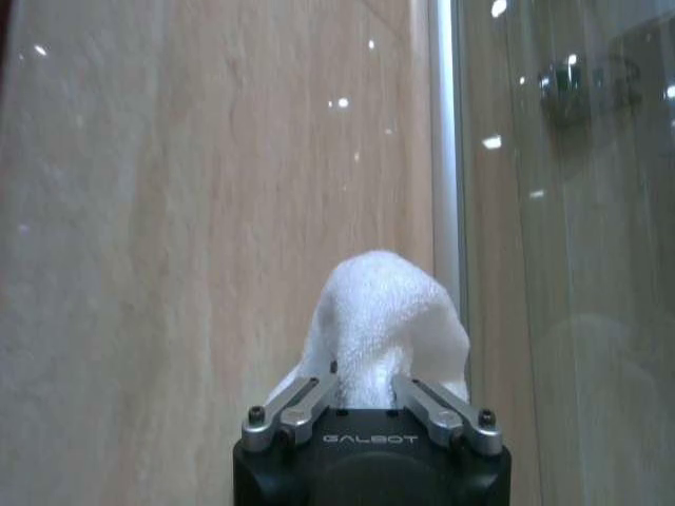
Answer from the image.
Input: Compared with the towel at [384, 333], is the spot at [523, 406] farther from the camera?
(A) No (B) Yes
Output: B
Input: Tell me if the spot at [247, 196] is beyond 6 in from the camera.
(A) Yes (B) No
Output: A
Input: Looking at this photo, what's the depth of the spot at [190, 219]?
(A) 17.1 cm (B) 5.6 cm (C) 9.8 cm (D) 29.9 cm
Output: D
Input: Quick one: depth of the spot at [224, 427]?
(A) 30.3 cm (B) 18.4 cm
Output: A
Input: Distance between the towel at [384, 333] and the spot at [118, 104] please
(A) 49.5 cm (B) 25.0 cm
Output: B
